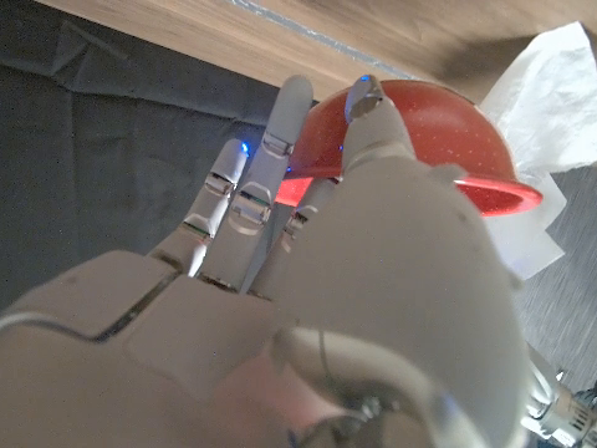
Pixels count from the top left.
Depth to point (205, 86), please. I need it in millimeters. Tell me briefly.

Around 514 mm.

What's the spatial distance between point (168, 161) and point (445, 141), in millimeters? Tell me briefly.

Close to 511 mm.

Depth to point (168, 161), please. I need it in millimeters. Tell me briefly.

It's 519 mm away.

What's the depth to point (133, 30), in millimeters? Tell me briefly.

About 424 mm from the camera.

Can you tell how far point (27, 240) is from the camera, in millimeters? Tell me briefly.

It's roughly 468 mm from the lens.

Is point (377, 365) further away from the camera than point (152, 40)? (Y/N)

N

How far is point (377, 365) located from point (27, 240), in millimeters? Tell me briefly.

Around 656 mm.

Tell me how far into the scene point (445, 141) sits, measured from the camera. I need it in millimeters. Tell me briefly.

123 mm or so.

